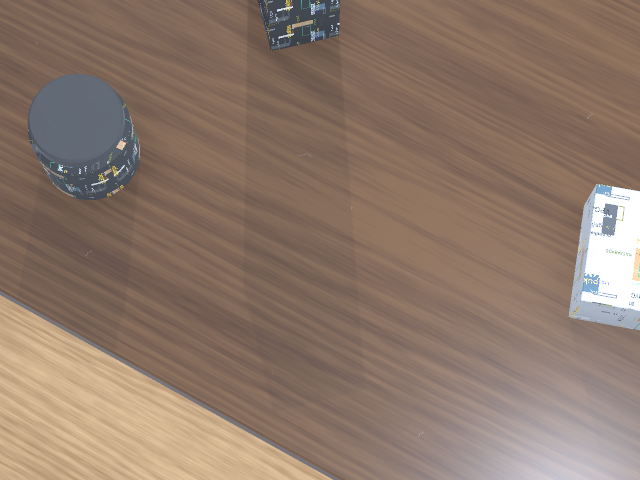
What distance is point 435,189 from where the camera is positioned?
4.066 ft

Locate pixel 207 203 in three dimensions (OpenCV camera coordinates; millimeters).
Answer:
(-100, -32, 1235)

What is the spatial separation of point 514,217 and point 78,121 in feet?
1.272

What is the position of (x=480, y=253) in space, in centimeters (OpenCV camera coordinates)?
(14.1, 1.2, 122.2)

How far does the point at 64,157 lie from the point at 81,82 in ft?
0.221

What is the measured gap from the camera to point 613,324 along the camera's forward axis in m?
1.200

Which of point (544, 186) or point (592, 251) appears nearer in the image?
point (592, 251)

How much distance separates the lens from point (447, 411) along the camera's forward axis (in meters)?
1.182

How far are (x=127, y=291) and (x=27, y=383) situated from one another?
0.927 m

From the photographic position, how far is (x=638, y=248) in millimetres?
1160

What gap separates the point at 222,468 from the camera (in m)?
2.047

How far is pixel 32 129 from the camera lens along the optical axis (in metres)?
1.154

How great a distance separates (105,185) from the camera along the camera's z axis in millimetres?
1204

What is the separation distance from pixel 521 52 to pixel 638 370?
309 mm

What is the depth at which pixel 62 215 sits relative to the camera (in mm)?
1232

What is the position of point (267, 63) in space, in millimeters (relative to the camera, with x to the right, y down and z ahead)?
(-48, -161, 1274)

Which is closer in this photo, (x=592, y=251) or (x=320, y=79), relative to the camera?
(x=592, y=251)

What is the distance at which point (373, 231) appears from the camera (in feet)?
4.029

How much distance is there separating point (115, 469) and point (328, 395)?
0.936 m

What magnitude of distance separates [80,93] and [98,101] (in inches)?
0.67

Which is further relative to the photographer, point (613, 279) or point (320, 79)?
point (320, 79)
